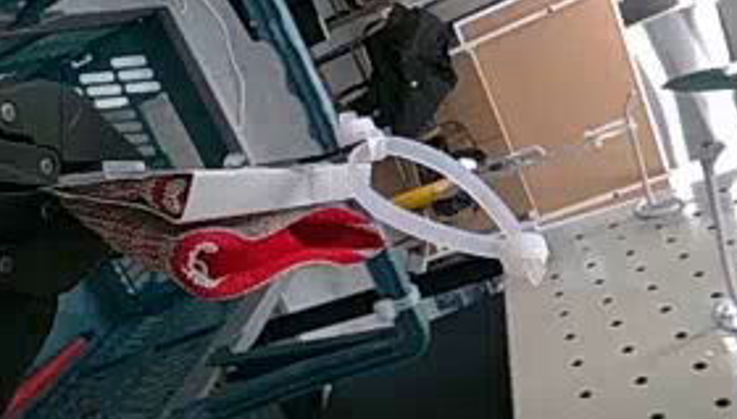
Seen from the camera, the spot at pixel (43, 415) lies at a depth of 0.3 m.
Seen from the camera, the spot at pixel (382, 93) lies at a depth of 2.9 m.
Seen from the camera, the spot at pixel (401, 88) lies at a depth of 2.9 m.
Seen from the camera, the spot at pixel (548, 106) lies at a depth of 3.4 m.
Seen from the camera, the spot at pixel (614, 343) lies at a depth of 0.3 m.
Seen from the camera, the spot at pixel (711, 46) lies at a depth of 3.4 m.
